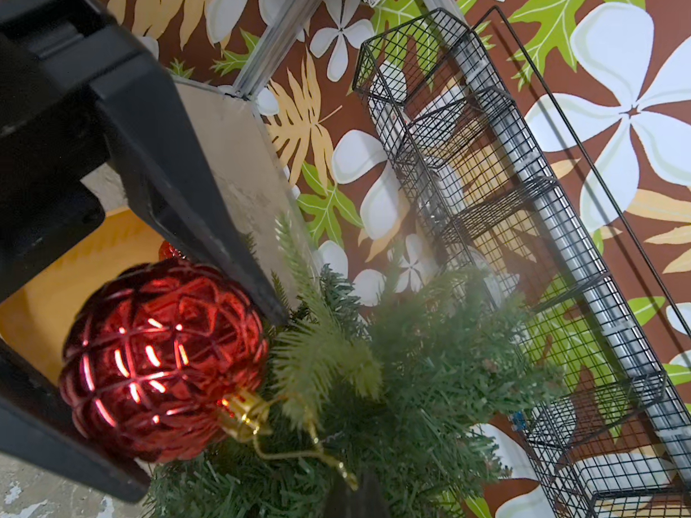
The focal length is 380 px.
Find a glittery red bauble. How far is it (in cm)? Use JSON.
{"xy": [166, 342], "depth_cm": 9.5}
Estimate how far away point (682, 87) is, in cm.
38.9
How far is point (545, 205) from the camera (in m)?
0.461
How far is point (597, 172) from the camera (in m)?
0.418
